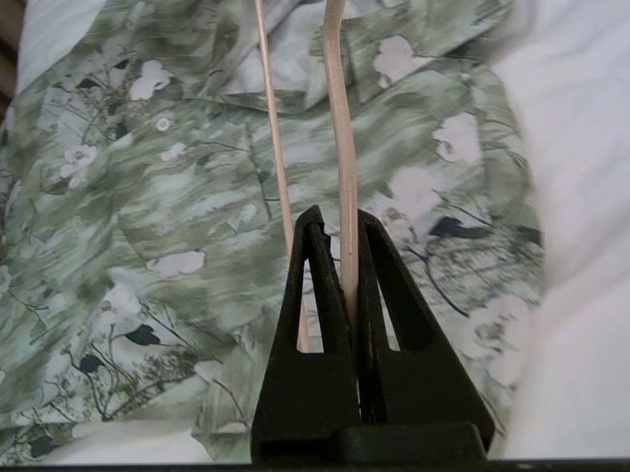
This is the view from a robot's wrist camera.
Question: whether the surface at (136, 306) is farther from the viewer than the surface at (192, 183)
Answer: No.

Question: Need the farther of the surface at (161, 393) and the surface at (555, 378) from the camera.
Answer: The surface at (161, 393).

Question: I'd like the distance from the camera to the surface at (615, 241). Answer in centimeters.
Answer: 22.4 cm.

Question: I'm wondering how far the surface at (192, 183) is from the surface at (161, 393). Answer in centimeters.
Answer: 15.9 cm.

